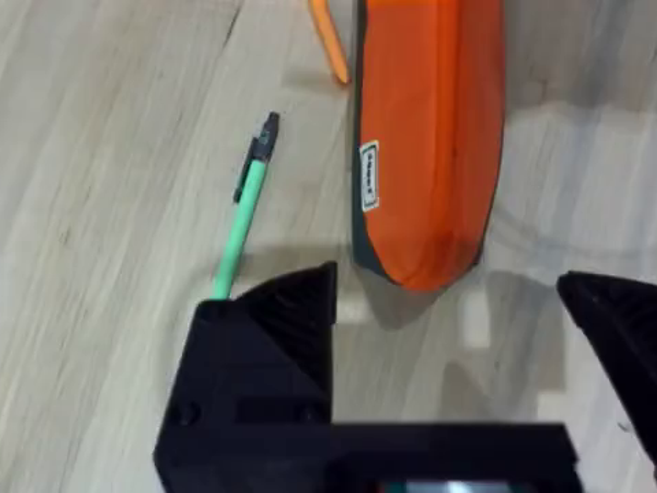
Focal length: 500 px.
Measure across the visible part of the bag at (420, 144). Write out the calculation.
True size: about 8.1 cm
Endpoints: (355, 144), (502, 146)
Size in the image = sqrt((502 - 355)^2 + (146 - 144)^2) = 147 px
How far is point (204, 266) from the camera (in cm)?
31.7
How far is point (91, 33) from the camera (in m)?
0.337
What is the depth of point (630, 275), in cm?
31.2
